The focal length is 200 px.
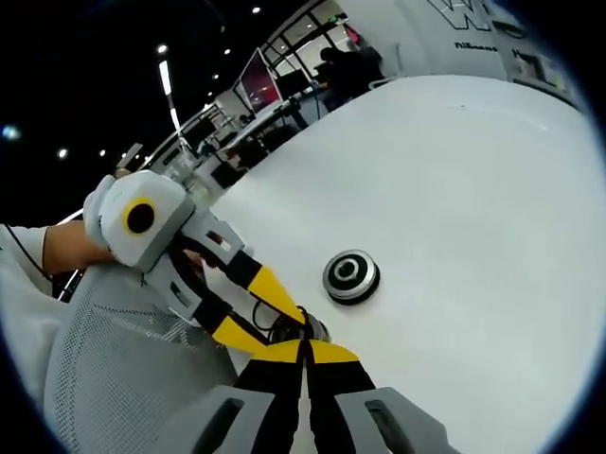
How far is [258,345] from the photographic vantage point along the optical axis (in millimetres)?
118

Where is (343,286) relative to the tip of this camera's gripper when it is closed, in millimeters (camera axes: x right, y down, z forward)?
(23, -29, 15)

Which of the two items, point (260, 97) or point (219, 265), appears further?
point (260, 97)

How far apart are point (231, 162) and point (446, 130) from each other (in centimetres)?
354.5

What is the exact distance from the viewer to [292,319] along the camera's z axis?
0.132m

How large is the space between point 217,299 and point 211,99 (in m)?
5.235

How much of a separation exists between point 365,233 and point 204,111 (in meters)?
5.141

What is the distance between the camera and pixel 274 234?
0.868 ft

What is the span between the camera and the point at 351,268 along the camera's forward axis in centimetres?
14.6

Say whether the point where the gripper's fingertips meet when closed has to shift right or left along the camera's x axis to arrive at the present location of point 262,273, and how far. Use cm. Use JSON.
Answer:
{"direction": "left", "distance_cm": 3.4}

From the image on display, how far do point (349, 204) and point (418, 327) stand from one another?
155 mm

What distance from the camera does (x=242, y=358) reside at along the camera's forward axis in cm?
15.8

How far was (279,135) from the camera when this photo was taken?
2.256m

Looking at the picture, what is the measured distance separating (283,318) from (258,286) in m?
0.036

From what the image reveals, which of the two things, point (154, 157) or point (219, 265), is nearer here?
point (219, 265)

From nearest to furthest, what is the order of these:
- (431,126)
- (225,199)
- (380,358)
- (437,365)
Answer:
(437,365) → (380,358) → (431,126) → (225,199)

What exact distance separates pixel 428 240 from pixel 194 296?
19.0 cm

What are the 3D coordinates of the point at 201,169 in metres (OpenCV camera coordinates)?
(-1.759, -1.192, 2.900)

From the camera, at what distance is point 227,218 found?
39.1 centimetres

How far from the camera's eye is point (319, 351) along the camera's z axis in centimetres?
8.8

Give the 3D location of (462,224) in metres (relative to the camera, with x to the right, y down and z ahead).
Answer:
(0.135, -0.014, 0.134)

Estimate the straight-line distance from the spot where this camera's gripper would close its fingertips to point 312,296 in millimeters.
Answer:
47

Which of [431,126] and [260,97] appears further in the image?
[260,97]

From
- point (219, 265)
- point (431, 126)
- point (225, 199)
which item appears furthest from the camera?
point (225, 199)

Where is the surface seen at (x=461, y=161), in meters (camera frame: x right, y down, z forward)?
(0.191, -0.097, 0.175)

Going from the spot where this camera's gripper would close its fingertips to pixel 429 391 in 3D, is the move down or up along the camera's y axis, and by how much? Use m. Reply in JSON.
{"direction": "down", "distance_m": 0.029}

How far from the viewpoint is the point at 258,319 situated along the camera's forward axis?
0.183m
